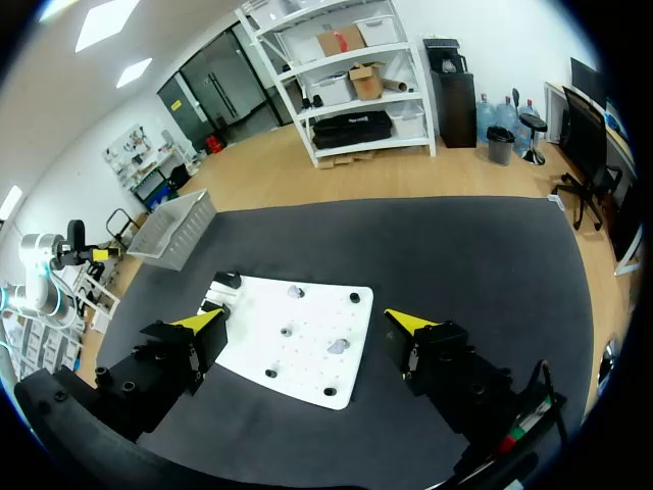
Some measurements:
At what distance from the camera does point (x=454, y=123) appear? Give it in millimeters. 1362 millimeters.
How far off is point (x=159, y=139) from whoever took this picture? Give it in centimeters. 354.2 centimeters.
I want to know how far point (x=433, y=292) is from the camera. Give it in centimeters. 23.5 centimeters.
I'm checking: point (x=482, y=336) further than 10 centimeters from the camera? Yes.
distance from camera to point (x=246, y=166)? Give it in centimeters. 291.5 centimeters.
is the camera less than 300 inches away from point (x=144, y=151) Yes.
